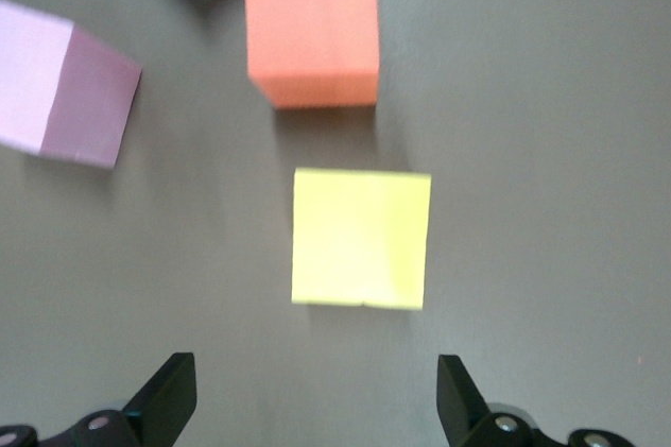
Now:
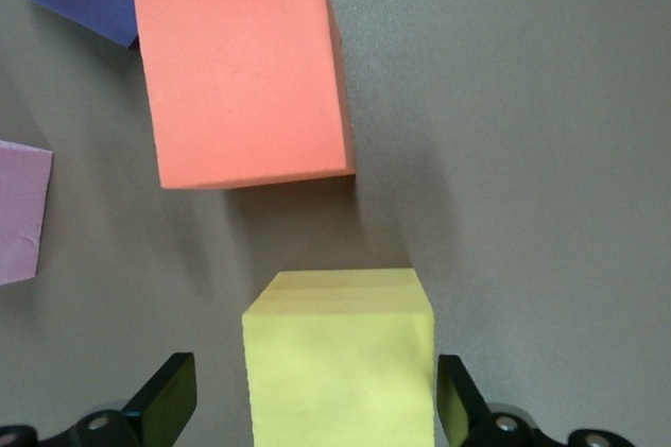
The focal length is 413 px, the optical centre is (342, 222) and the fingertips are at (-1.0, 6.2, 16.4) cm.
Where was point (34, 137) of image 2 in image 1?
[129, 56]
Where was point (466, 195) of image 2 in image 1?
[458, 127]
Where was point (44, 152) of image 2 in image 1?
[135, 64]
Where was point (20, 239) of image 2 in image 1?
[112, 129]
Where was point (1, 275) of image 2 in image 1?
[97, 152]
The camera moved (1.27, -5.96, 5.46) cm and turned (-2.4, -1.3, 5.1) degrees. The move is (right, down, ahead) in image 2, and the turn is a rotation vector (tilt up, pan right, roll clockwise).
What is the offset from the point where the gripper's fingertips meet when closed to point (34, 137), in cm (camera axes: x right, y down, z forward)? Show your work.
Same point in image 1: (129, 56)
Lens distortion: small
With the camera's turn undone = (129, 56) rotated by (2.4, 1.3, -5.1) degrees = (123, 57)
Disparity in x = 123 - 34 = 89 px
Pixels from centre = 123 - 342 = -219 px
Depth = (focal length × move right - pixels from centre × move ahead) / disparity = (413 × 1.27 - (-219) × 5.46) / 89 = (524.51 - (-1195.74)) / 89 = 1720.25 / 89 = 19.3 cm
Right of the camera ≈ -14.6 cm
Down from the camera ≈ -4.0 cm
Offset = (right, down, depth) - fingertips = (-14.6, -4.0, 19.3) - (-1.0, 6.2, 16.4) = (-13.6, -10.2, 2.9) cm
Would closing now pinch that exact spot? no
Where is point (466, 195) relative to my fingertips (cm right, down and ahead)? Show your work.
Same point in image 1: (458, 127)
Lens distortion: small
With the camera's turn undone = (458, 127) rotated by (2.4, 1.3, -5.1) degrees = (460, 97)
Disparity in y = 97 - 195 = -98 px
Pixels from centre = 97 - 222 = -125 px
Depth = (focal length × move down - pixels from centre × move ahead) / disparity = (413 × (-5.96) - (-125) × 5.46) / (-98) = (-2461.48 - (-682.5)) / (-98) = -1778.98 / (-98) = 18.2 cm
Right of the camera = (x - centre x) × depth / focal length = (466 - 342) × 18.2 / 413 = 5.5 cm
Down from the camera = (y - centre y) × depth / focal length = (195 - 222) × 18.2 / 413 = -1.2 cm
Offset = (right, down, depth) - fingertips = (5.5, -1.2, 18.2) - (-1.0, 6.2, 16.4) = (6.5, -7.4, 1.8) cm
Would closing now pinch that exact spot? no
